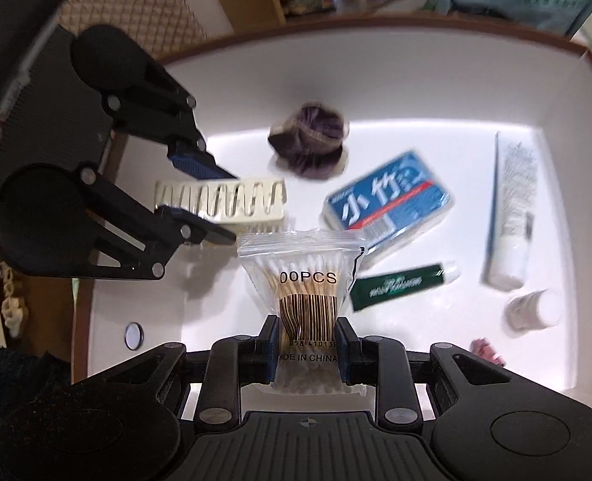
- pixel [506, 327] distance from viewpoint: 7 inches
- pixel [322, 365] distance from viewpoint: 5 inches
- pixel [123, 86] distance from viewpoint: 5 inches
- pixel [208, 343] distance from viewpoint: 9 inches
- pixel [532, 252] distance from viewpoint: 8 inches
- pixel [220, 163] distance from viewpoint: 11 inches
